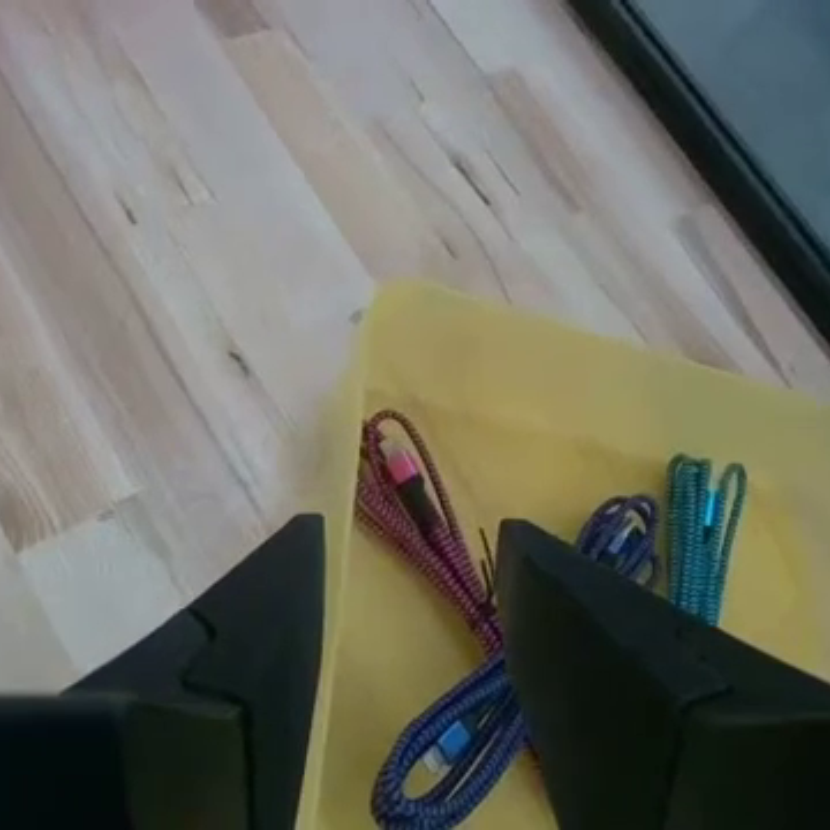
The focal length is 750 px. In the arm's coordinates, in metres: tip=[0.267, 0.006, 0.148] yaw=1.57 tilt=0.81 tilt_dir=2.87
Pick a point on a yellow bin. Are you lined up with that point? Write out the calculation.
Yellow bin: at (554, 413)
Where the gripper would land, going straight down: (246, 664)
Error right in the picture ≈ 0.106 m
Error up in the picture ≈ 0.090 m
Picture right, in the arm's axes = (cos(yaw), sin(yaw)) = (cos(1.57), sin(1.57)) = (0.001, 1.000)
Picture up, in the arm's axes = (-sin(yaw), cos(yaw)) = (-1.000, 0.001)
Move = error right · picture right + error up · picture up = 0.106 · (0.001, 1.000) + 0.090 · (-1.000, 0.001) = (-0.090, 0.106) m
Target = tip + move = (0.267, 0.006) + (-0.090, 0.106) = (0.177, 0.112) m
Distance to move = √((-0.090)² + 0.106²) = 0.139 m
Lined up (within 0.02 m)? 0.139 ≥ 0.02, so no
